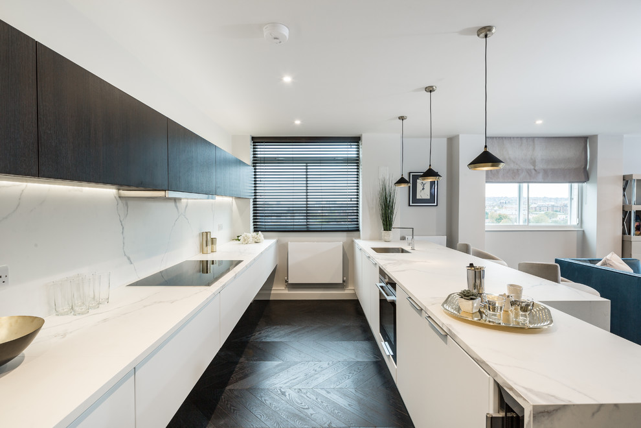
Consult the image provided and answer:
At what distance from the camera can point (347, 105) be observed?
3.24m

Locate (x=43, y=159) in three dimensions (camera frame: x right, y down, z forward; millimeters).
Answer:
(-960, -187, 1056)

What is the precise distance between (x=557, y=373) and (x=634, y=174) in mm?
5487

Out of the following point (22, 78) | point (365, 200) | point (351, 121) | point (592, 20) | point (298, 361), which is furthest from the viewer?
point (365, 200)

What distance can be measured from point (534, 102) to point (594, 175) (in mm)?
2583

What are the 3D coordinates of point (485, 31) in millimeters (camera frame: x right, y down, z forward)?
(996, -1101, 1840)

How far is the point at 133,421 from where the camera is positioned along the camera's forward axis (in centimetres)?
106

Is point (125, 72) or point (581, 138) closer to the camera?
point (125, 72)

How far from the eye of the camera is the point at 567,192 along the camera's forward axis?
5035 millimetres

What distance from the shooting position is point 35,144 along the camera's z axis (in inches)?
40.4

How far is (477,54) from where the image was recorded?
2.14 m

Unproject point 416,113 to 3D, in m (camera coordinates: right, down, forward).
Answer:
(1.11, -1.17, 3.52)

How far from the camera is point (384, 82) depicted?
2.63m

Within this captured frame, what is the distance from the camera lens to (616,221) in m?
4.65

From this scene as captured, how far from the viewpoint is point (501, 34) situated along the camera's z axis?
190 cm

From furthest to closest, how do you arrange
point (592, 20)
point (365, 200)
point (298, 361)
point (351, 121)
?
point (365, 200), point (351, 121), point (298, 361), point (592, 20)

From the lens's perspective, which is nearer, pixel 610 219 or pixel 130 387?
pixel 130 387

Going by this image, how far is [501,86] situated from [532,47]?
2.30ft

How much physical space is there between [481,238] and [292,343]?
128 inches

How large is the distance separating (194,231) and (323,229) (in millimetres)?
2091

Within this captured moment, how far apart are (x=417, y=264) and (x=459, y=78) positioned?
160 cm

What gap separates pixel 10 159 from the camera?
941 millimetres

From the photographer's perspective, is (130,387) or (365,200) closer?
(130,387)
